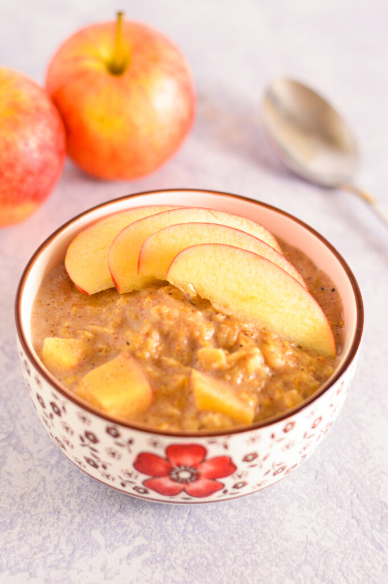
Between the apple slice @ (156, 222) and the red apple @ (121, 98), the one more in the foreground is the apple slice.
For the spoon bowl @ (309, 134), the width is 4 cm.
Of the spoon bowl @ (309, 134) and the apple pie oatmeal @ (178, 352), the one with the larger depth is the spoon bowl.
The physical width of the red apple @ (121, 98) comes out to 7 cm.
The physical width of the floral patterned bowl @ (188, 451) comes out to 11 cm.
The estimated length of the apple pie oatmeal @ (178, 352) is 10 cm.
